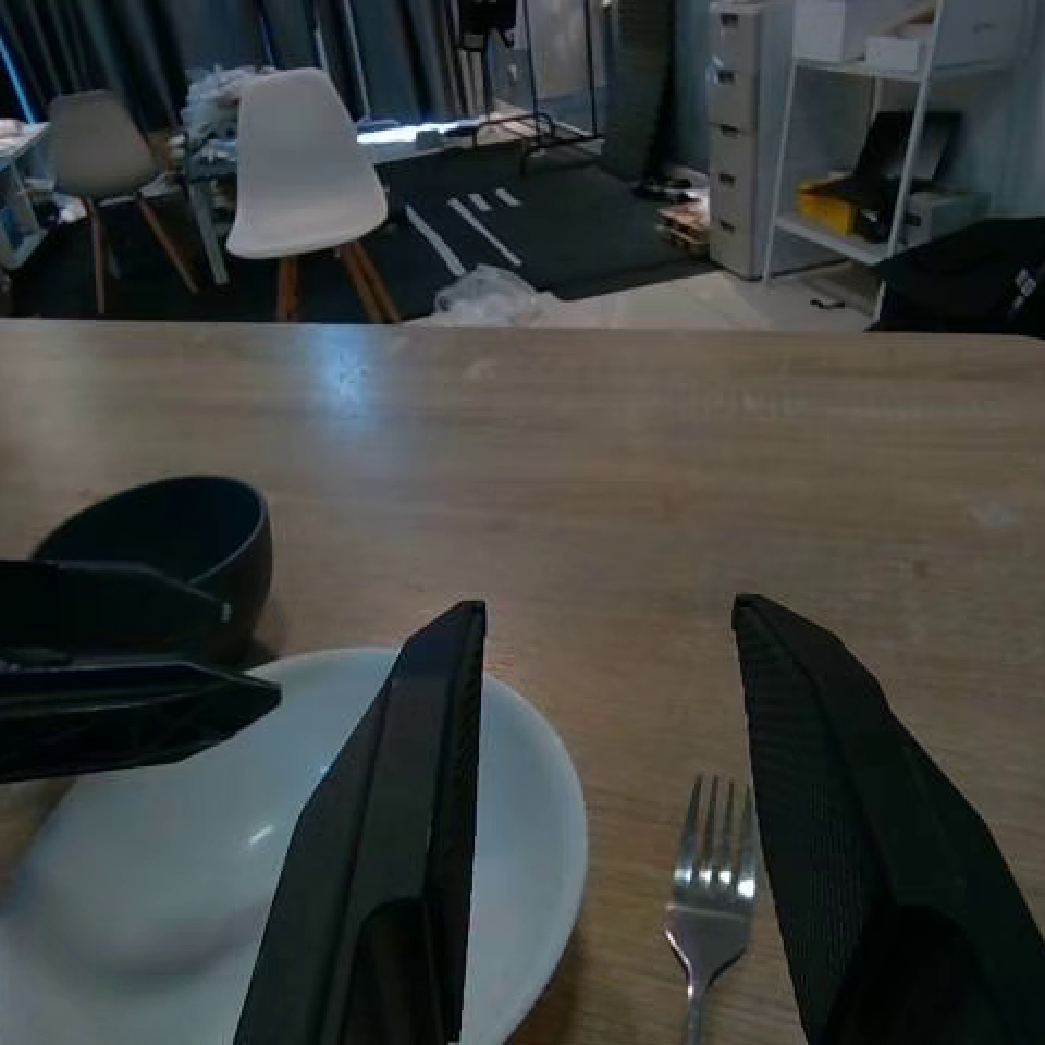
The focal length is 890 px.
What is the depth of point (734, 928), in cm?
23.7
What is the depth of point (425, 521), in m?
0.436
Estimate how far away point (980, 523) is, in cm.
37.6
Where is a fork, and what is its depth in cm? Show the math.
Position in the image: (710, 908)
Opposite edges: (667, 904), (750, 921)
Apparent size = sqrt((750 - 667)**2 + (921 - 904)**2) = 85 px
Actual size ~ 2.2 cm
Depth = focal length * actual size / apparent size = 890 * 2.2 / 85 = 23.0 cm
